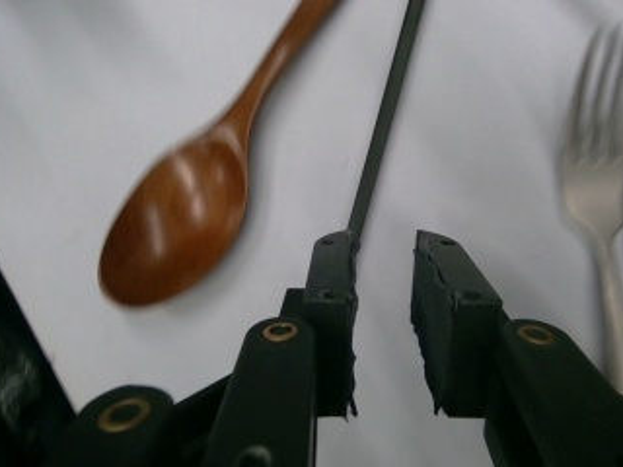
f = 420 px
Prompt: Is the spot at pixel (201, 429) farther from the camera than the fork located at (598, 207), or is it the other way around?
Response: fork located at (598, 207)

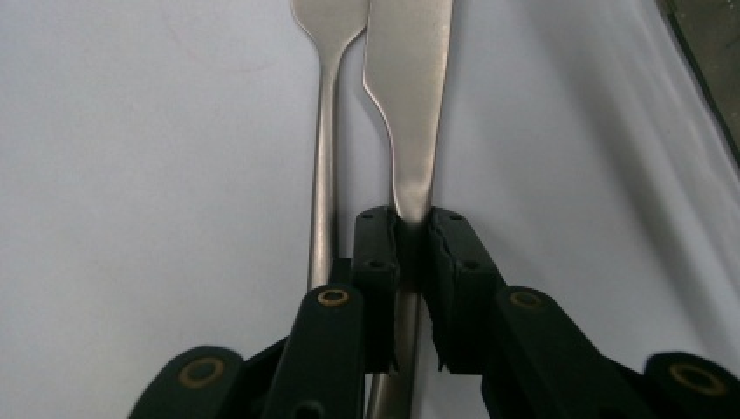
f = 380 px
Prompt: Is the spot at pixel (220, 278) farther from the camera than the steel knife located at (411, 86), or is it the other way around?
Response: spot at pixel (220, 278)

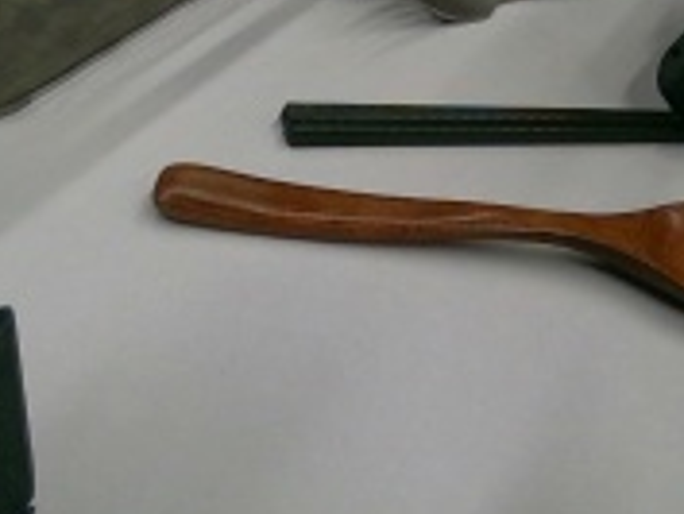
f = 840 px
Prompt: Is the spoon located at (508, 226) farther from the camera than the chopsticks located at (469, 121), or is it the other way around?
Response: chopsticks

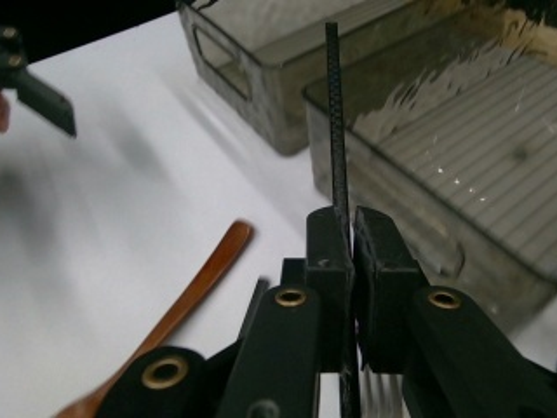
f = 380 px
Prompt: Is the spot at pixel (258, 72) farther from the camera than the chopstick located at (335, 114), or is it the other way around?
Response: spot at pixel (258, 72)

